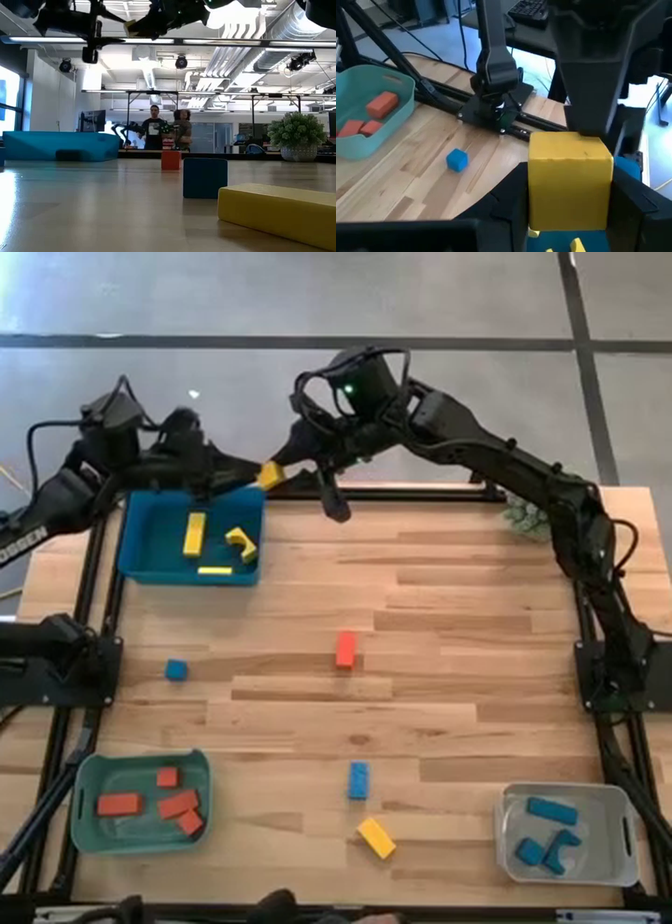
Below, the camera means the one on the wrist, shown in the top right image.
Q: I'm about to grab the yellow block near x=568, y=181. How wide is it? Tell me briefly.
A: 2.9 centimeters, roughly.
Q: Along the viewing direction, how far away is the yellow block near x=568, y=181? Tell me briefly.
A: Somewhere near 8.3 centimeters.
